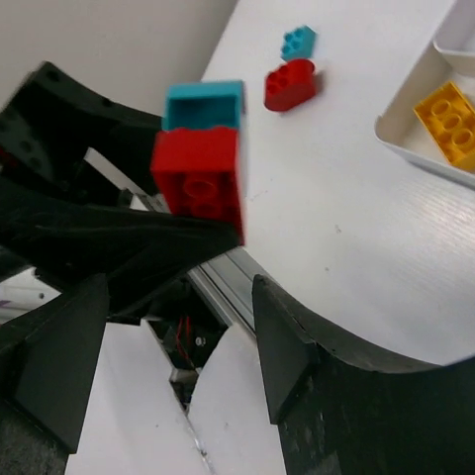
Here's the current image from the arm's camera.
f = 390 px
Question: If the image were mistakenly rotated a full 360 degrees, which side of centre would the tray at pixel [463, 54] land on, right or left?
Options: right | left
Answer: right

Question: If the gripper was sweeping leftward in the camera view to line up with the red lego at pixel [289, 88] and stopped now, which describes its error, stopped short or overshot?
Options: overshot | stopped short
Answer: overshot

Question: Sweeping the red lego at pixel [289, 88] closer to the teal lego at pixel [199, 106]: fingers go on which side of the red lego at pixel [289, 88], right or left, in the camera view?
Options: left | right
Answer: right

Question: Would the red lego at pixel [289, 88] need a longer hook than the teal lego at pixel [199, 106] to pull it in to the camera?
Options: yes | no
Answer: yes

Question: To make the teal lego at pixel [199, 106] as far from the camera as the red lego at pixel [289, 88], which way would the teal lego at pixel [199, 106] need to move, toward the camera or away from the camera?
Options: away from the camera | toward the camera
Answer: away from the camera

